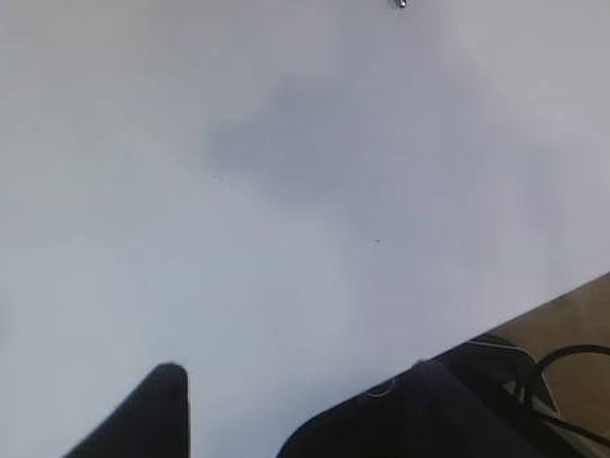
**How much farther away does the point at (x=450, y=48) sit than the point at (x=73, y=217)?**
Approximately 0.056 m

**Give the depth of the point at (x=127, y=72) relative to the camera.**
Approximately 0.340 m

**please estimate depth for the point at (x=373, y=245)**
Approximately 0.352 m

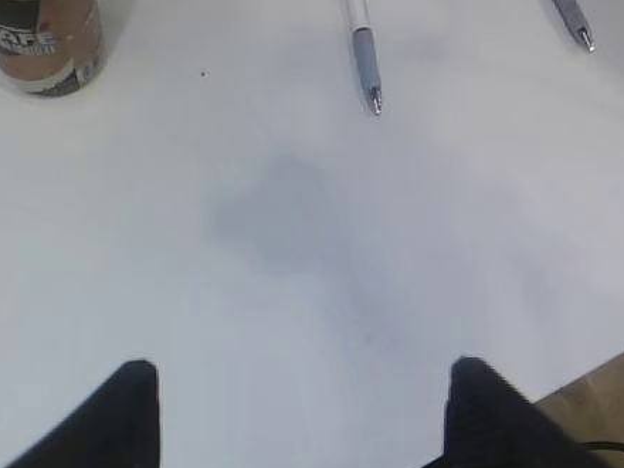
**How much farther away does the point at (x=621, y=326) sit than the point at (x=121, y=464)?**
Approximately 0.313 m

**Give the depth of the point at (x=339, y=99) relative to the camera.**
Approximately 0.417 m

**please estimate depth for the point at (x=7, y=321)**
Approximately 0.344 m

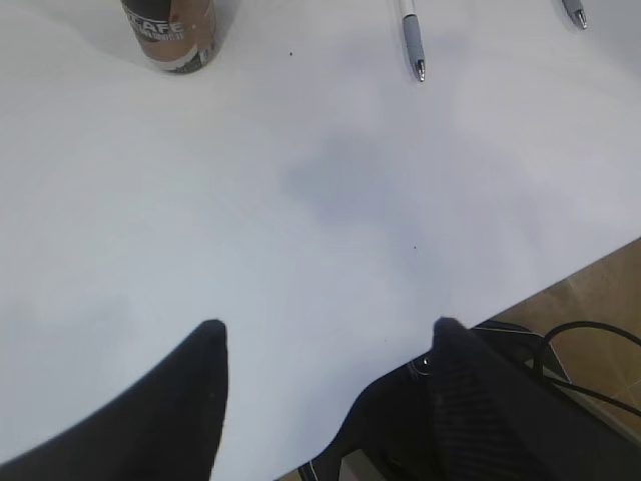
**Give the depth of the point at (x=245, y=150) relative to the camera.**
Approximately 0.368 m

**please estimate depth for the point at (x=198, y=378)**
Approximately 0.094 m

